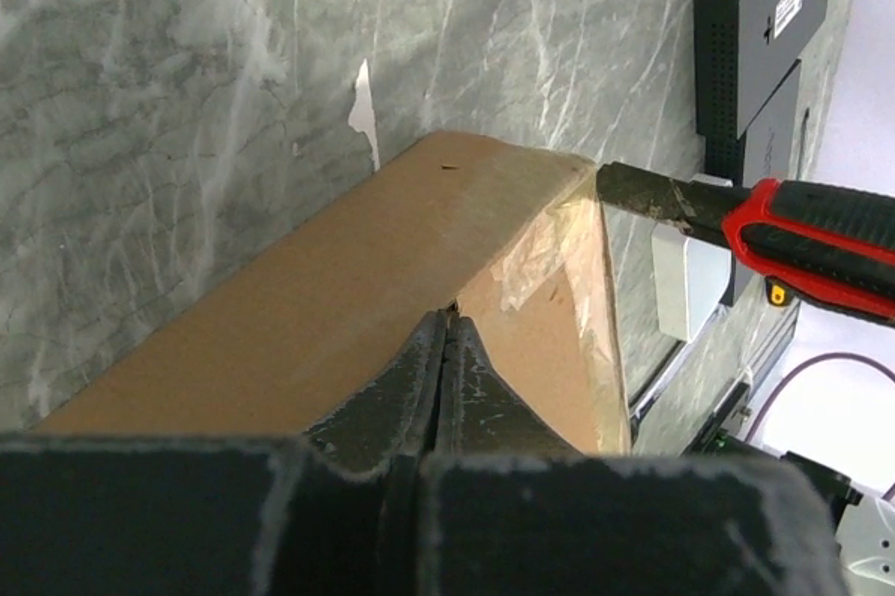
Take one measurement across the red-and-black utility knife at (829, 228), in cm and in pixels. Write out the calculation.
True size ≈ 3.1 cm
Edges: (810, 301), (841, 188)
Size in the image = √((841 − 810)² + (301 − 188)²) = 117 px
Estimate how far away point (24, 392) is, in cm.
14.7
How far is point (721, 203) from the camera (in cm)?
17.1
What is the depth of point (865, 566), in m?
0.524
